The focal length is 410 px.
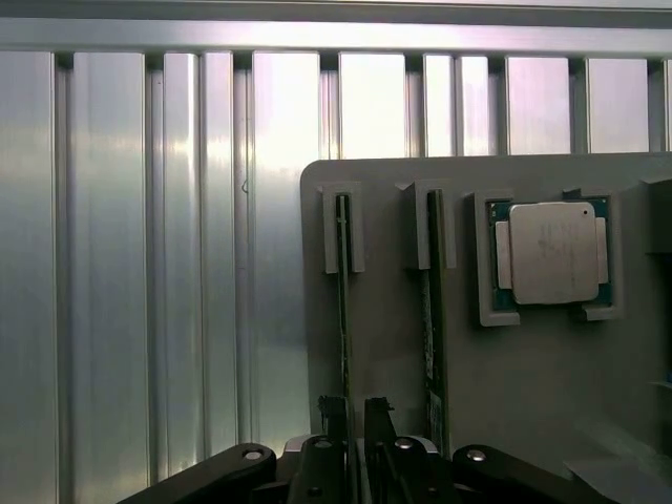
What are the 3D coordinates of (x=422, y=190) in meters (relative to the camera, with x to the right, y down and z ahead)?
(0.034, -0.026, 0.163)

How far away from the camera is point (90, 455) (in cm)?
18.4

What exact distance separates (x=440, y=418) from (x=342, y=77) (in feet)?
0.51

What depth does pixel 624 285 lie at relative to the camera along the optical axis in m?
0.19

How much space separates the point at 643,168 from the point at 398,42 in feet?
0.43

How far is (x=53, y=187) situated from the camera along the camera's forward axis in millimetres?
184

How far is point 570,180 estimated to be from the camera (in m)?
0.19

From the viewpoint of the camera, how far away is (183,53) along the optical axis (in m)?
0.19

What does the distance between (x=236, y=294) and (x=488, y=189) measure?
4.87 inches

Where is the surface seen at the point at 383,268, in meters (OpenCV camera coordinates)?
(0.021, 0.005, 0.183)

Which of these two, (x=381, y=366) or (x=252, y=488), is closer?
(x=252, y=488)

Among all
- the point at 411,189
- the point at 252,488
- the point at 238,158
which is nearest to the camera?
the point at 252,488

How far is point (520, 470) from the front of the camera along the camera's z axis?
95 mm

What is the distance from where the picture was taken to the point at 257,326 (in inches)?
7.35

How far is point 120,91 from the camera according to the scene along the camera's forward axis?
7.36 inches

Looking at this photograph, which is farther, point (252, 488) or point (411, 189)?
point (411, 189)

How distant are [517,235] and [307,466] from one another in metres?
0.13

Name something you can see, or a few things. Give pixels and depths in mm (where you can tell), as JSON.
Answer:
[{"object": "grey holder", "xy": [387, 347], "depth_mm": 182}, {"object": "CPU", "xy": [548, 253], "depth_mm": 173}, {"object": "ram", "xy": [342, 305]}]
